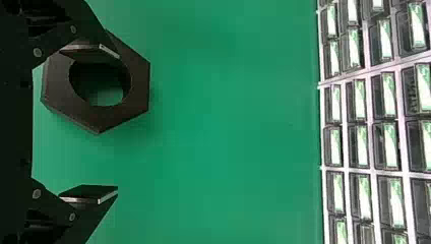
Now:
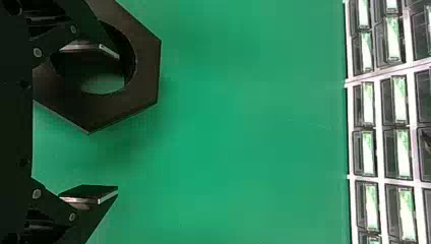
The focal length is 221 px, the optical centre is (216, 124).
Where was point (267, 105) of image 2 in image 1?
[246, 106]
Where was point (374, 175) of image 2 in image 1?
[341, 165]
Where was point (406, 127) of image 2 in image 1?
[364, 123]
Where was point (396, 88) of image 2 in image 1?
[357, 91]
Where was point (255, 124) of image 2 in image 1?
[235, 123]
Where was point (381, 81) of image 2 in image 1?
[346, 84]
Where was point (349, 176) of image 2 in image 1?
[321, 167]
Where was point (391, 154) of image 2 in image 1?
[354, 146]
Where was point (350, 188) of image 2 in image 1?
[322, 177]
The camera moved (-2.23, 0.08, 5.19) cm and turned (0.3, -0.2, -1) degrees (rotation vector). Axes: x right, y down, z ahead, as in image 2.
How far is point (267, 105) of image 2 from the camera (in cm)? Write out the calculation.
Same point in image 1: (246, 106)
Lens distortion: small
Without the rotation = (246, 106) rotated by (-0.3, 0.2, 1) degrees = (247, 108)
Disparity in x = 247 - 267 = -20 px
Pixels from centre = 247 - 216 = 31 px
Depth = (focal length · move right - pixels from centre · move ahead) / disparity = (221 · (-2.23) - 31 · 5.19) / (-20) = (-492.83 - 160.89) / (-20) = -653.72 / (-20) = 32.7 cm
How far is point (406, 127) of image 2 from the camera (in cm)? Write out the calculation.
Same point in image 1: (364, 123)
Lens distortion: small
Without the rotation = (364, 123) rotated by (-0.3, 0.2, 1) degrees = (365, 127)
Disparity in x = 365 - 406 = -41 px
Pixels from centre = 365 - 216 = 149 px
Depth = (focal length · move right - pixels from centre · move ahead) / disparity = (221 · (-2.23) - 149 · 5.19) / (-41) = (-492.83 - 773.31) / (-41) = -1266.14 / (-41) = 30.9 cm
